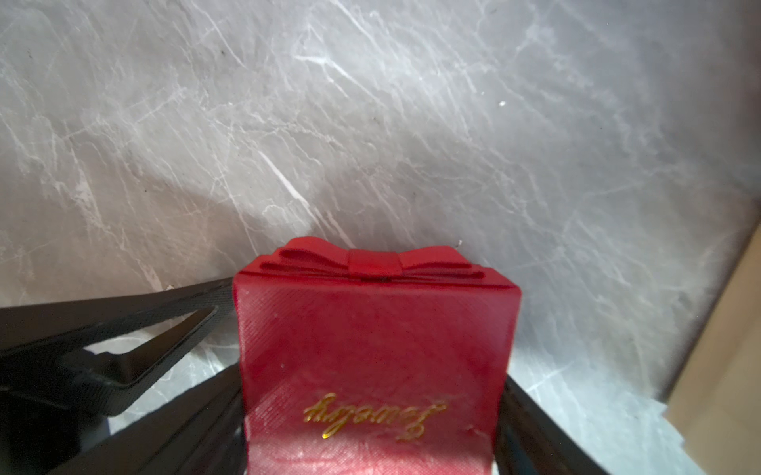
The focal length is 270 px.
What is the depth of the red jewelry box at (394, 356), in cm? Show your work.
Actual size: about 8.1 cm
Opposite edges: (241, 356), (508, 356)
Apparent size = 508 - 241 = 267 px
Depth = focal length * actual size / apparent size = 270 * 8.1 / 267 = 8.2 cm
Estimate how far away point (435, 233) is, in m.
0.114
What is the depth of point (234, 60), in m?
0.118
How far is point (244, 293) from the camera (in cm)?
7.7
